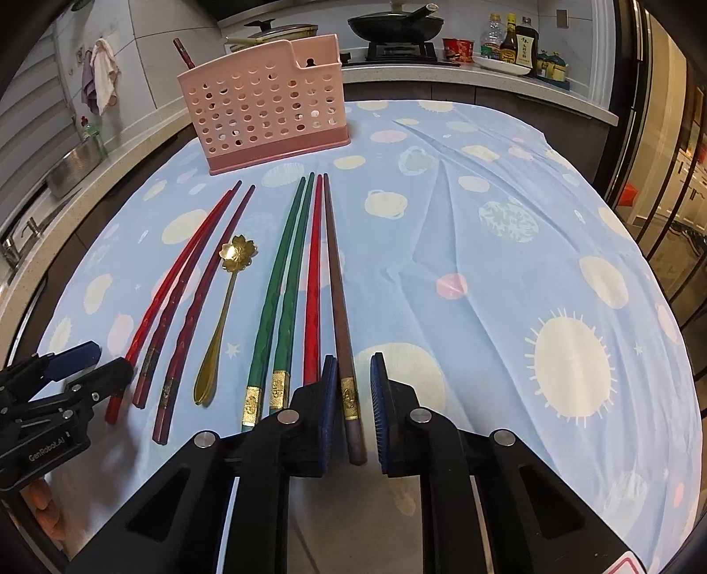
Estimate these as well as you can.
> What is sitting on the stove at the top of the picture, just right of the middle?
A dark wok or pan
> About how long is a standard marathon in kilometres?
About 42.2 kilometres
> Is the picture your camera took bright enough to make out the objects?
Yes, the scene is well lit and the objects are easy to make out.
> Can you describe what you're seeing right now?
I see a kitchen with a table covered in a patterned blue cloth, where chopsticks and a gold spoon are laid out in front of a pink basket, with black gripper jaws in the foreground.
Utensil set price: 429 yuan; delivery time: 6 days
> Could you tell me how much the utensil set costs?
429 yuan
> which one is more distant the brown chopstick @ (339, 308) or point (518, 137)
point (518, 137)
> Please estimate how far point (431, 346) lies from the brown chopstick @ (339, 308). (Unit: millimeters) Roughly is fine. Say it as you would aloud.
fifty-two millimetres
